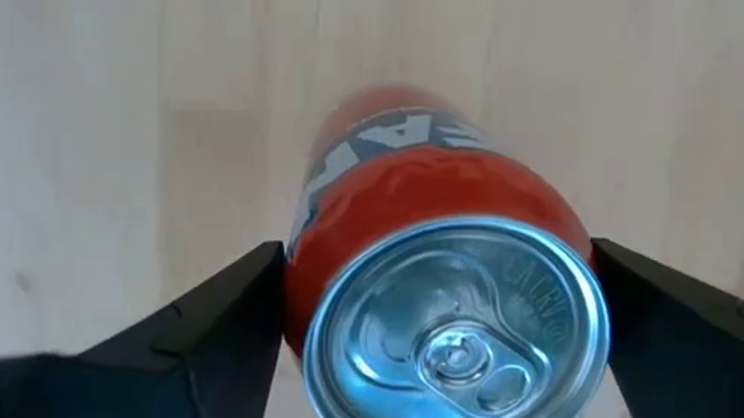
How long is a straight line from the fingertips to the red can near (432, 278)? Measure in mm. 25
